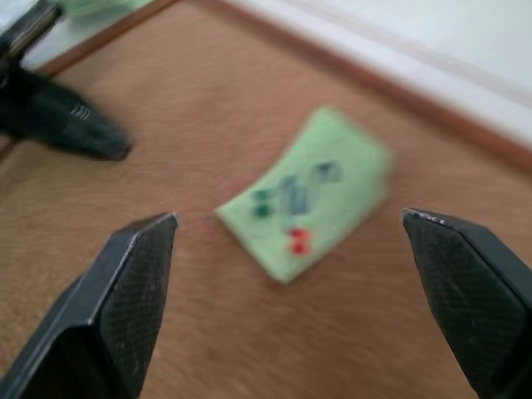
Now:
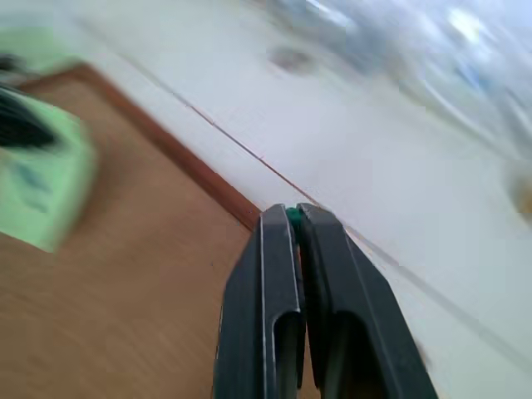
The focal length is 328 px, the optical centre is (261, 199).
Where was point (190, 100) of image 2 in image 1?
out of view
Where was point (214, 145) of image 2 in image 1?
[353, 38]
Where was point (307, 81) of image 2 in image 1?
out of view
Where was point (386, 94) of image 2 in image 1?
out of view
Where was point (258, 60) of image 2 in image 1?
out of view
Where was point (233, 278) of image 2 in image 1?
on the gripper
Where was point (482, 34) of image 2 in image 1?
out of view
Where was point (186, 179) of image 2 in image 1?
[328, 78]
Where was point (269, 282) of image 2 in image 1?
on the gripper
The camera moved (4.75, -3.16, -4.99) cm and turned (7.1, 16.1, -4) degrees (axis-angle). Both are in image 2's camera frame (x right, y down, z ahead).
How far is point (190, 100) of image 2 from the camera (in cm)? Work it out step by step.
In image 1: out of view, so can't triangulate
Estimated depth ≈ 33.7 cm
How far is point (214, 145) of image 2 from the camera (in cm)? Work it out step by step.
In image 1: (353, 38)
Lens distortion: small
With the camera's turn undone = (353, 38) rotated by (-7.1, -16.1, 4) degrees = (265, 94)
Shift in x = 265 - 214 = 51 px
Pixels from centre = 265 - 261 = 4 px
Depth = (focal length · move right - pixels from centre · move ahead) / shift = (328 · 4.75 - 4 · (-4.99)) / 51 = (1558 - (-19.96)) / 51 = 1577.96 / 51 = 30.9 cm
